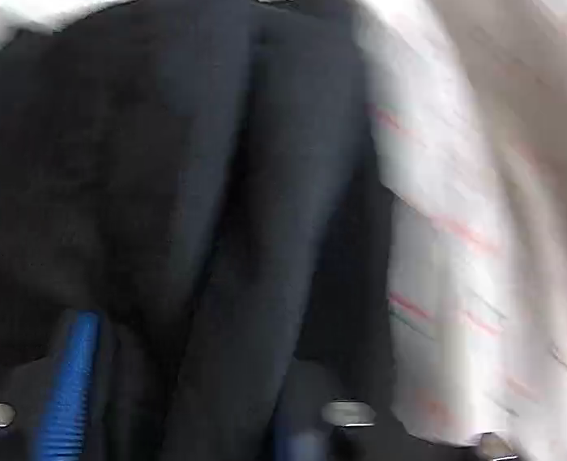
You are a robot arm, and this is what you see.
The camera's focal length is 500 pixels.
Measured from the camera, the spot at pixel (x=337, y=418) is 83 mm away.
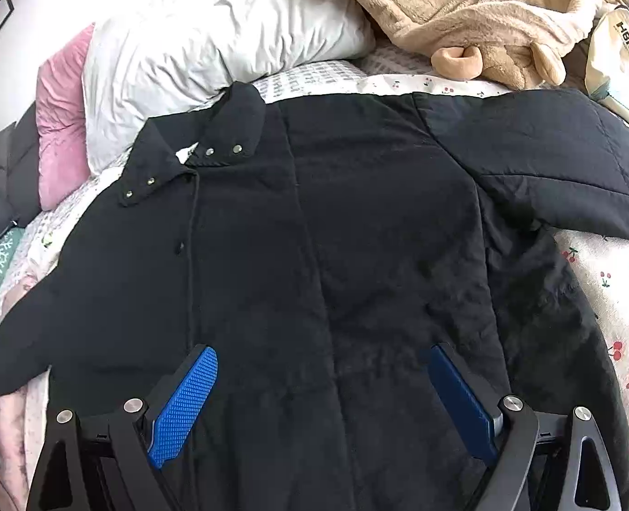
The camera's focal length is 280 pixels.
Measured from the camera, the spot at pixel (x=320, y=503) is 110 mm away.
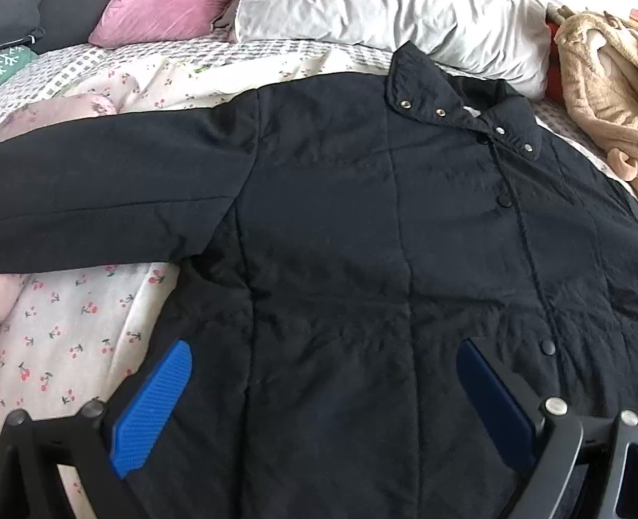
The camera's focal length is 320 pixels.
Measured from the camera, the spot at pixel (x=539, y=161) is 350 mm away.
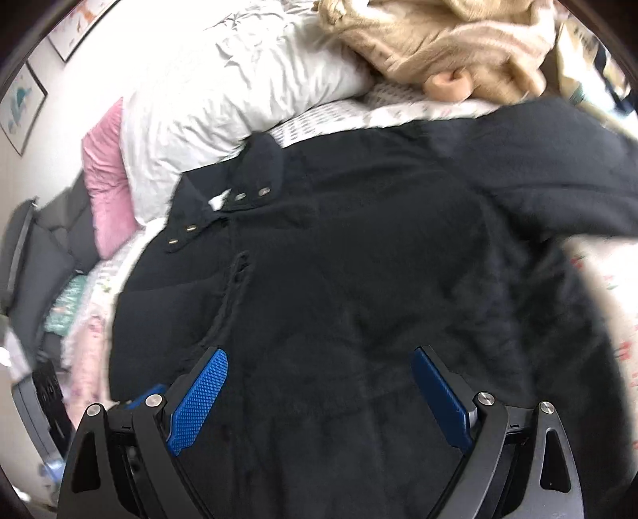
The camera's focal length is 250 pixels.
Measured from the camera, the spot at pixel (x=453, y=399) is 68 mm away.
